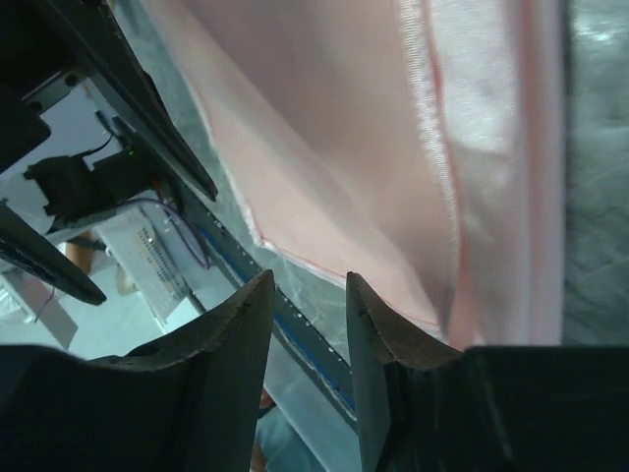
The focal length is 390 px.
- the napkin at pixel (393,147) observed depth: 13.7 centimeters
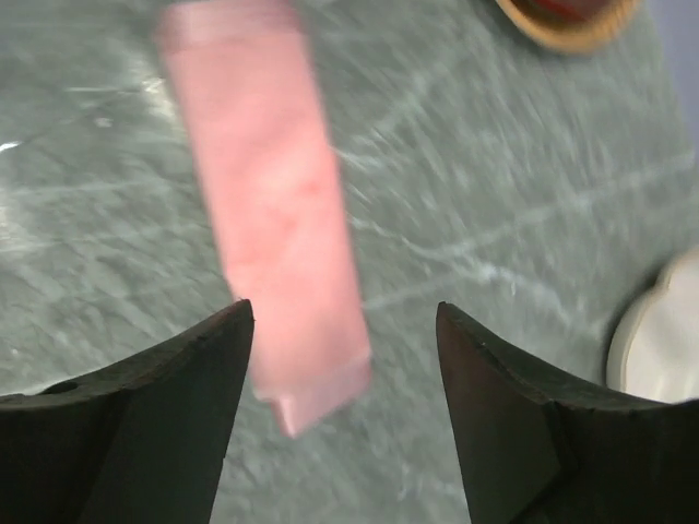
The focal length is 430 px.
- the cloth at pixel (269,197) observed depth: 24.9 centimeters
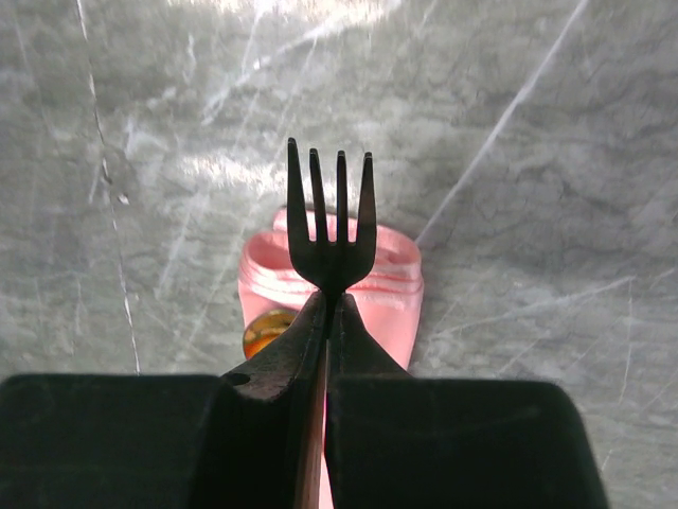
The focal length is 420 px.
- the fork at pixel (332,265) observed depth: 13.4 centimeters
